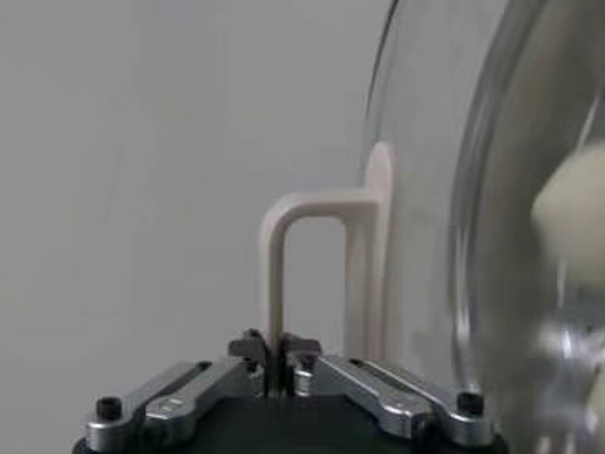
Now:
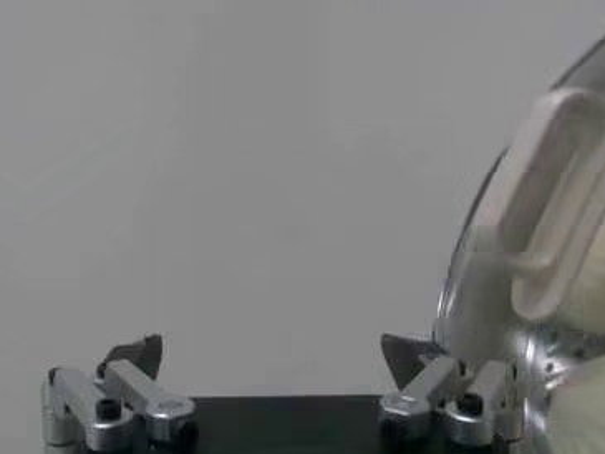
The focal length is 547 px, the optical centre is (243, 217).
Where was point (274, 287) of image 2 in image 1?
[287, 301]
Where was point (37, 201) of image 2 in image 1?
[27, 299]
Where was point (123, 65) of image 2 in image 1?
[58, 136]
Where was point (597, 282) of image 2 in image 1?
[604, 239]
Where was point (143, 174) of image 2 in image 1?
[118, 237]
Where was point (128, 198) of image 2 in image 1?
[112, 265]
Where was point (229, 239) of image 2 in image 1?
[225, 270]
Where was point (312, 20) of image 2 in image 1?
[228, 19]
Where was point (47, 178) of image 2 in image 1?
[27, 273]
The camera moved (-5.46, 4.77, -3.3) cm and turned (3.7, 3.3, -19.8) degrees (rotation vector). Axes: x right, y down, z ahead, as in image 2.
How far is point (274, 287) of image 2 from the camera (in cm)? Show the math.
Same point in image 1: (287, 301)
Lens distortion: small
With the camera's turn undone = (287, 301) rotated by (-3.7, -3.3, 19.8) degrees = (219, 341)
Parallax in x = 219 - 274 = -55 px
Pixels from centre = 219 - 243 = -24 px
Depth = (focal length * move right - pixels from centre * move ahead) / parallax = (547 * (-5.46) - (-24) * (-3.3)) / (-55) = (-2986.62 - 79.2) / (-55) = -3065.82 / (-55) = 55.7 cm
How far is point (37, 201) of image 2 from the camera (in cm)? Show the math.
Same point in image 1: (27, 299)
Lens distortion: small
With the camera's turn undone = (27, 299) rotated by (-3.7, -3.3, 19.8) degrees = (-33, 251)
Parallax in x = -33 - 37 = -70 px
Pixels from centre = -33 - 243 = -276 px
Depth = (focal length * move right - pixels from centre * move ahead) / parallax = (547 * (-5.46) - (-276) * (-3.3)) / (-70) = (-2986.62 - 910.8) / (-70) = -3897.42 / (-70) = 55.7 cm
